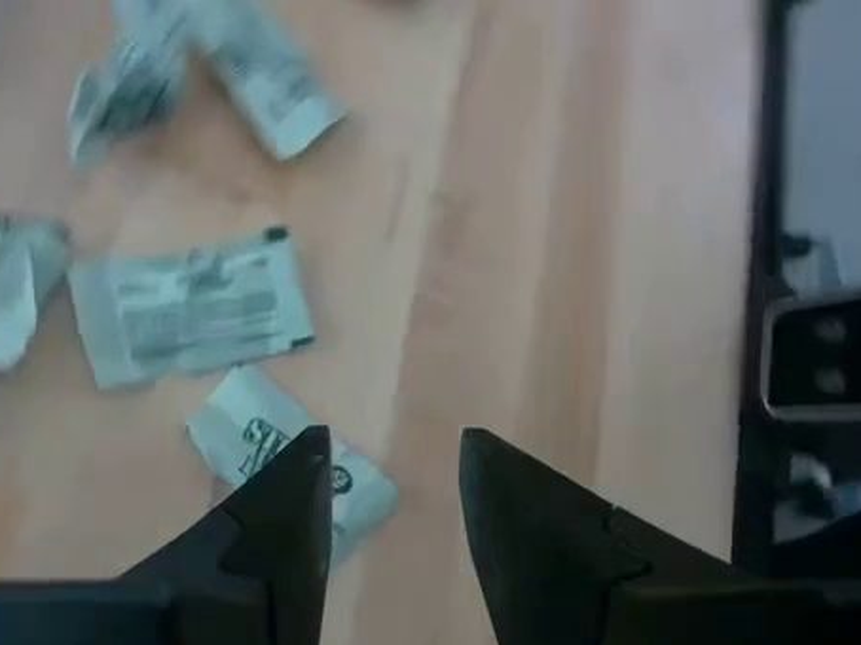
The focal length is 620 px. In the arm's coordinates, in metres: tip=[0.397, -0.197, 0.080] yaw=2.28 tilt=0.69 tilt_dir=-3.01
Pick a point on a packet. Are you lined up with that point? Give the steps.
Packet: at (251, 420)
Going straight down, the gripper lands at: (281, 463)
Gap right in the picture ≈ -0.009 m
Gap up in the picture ≈ 0.011 m
Picture right, in the arm's axes = (cos(yaw), sin(yaw)) = (cos(2.28), sin(2.28)) = (-0.651, 0.759)
Picture up, in the arm's axes = (-sin(yaw), cos(yaw)) = (-0.759, -0.651)
Move = gap right × picture right + gap up × picture up = -0.009 × (-0.651, 0.759) + 0.011 × (-0.759, -0.651) = (-0.002, -0.014) m
New position = tip + move = (0.397, -0.197) + (-0.002, -0.014) = (0.395, -0.211) m
Length of the move = √((-0.002)² + (-0.014)²) = 0.014 m
Lined up (within 0.02 m)? 0.014 < 0.02, so yes
